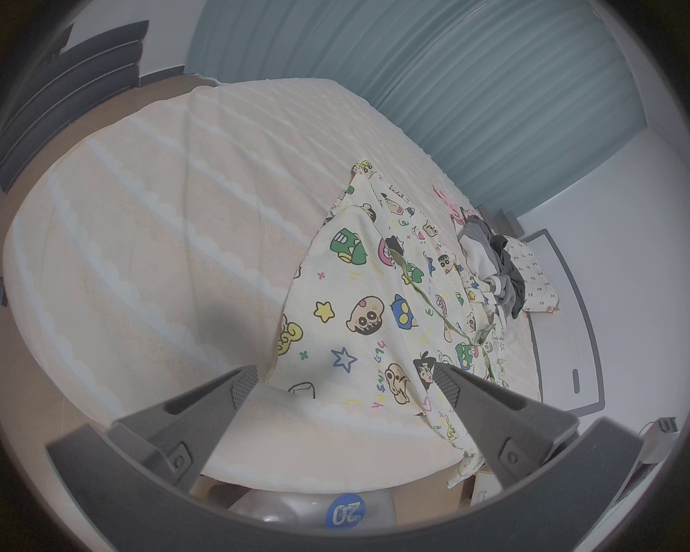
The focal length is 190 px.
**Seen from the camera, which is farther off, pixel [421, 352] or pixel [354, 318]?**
pixel [421, 352]

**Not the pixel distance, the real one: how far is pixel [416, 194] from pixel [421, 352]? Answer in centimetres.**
roughly 44.3 centimeters

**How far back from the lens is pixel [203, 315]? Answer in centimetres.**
roughly 12.2 centimeters

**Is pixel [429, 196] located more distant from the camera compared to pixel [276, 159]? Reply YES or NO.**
YES

